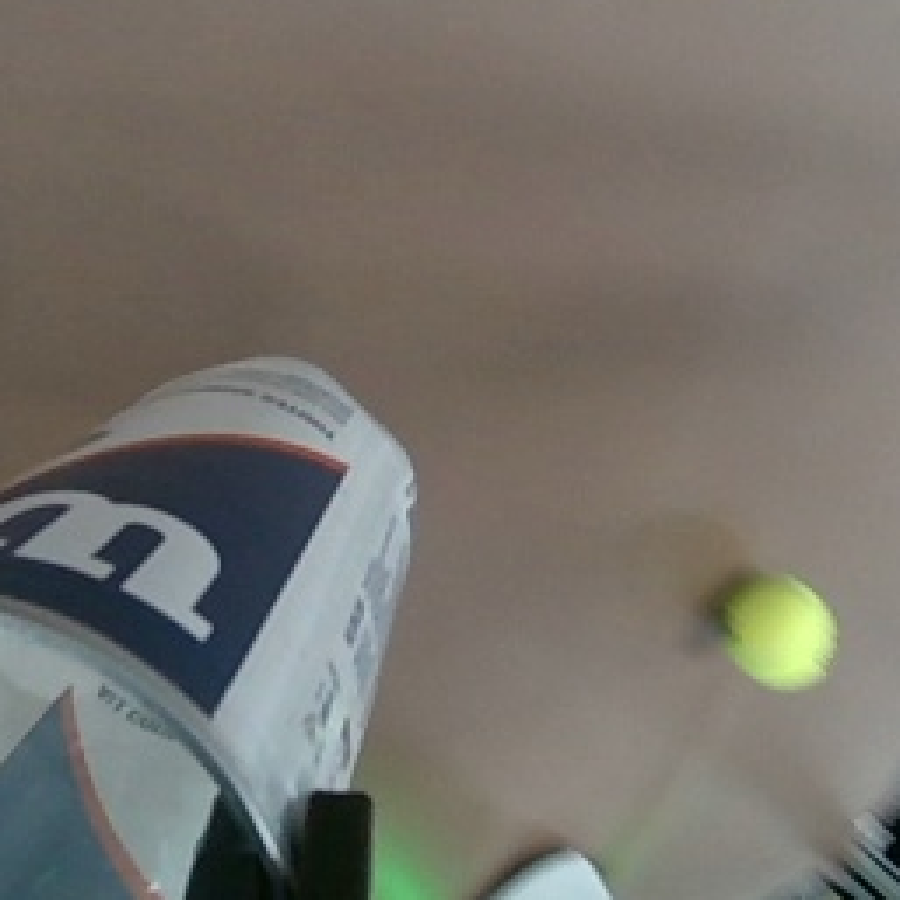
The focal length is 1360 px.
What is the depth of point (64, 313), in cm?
42.5
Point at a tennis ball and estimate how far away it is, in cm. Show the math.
Pixel: (779, 632)
Edges: (735, 588), (822, 674)
Size in pixels = √((822 - 735)² + (674 - 588)²) = 122 px
Real size ≈ 7.6 cm
Depth = focal length × real size / size in pixels = 1360 × 7.6 / 122 = 84.7 cm
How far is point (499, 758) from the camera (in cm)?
79.1
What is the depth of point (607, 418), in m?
0.662
